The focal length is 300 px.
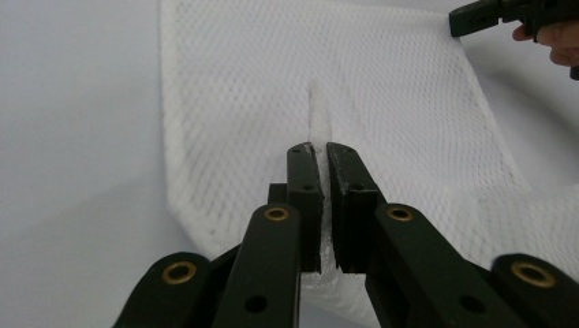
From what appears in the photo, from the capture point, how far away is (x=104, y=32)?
0.630ft

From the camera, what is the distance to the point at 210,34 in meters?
0.215

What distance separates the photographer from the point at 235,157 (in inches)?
6.95

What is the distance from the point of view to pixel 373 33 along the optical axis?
0.908 feet

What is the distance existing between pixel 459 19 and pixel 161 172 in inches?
12.14

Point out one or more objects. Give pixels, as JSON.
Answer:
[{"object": "mesh cloth", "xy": [383, 103]}]

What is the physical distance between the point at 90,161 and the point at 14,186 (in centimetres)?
3.2

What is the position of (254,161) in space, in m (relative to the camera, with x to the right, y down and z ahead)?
(-0.021, -0.001, 0.179)

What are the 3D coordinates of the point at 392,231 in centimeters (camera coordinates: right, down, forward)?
(2.4, 1.6, 7.0)

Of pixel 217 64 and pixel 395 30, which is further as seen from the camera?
pixel 395 30

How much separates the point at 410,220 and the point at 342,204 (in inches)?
0.75

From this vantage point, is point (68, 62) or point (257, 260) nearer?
point (257, 260)

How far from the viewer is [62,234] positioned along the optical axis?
0.436 ft

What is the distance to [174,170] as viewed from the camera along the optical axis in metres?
0.162

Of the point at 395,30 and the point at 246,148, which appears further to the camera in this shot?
the point at 395,30

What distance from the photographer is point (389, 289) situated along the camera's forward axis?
7.5 cm

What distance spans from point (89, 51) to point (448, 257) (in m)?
0.217

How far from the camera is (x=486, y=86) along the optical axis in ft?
1.027
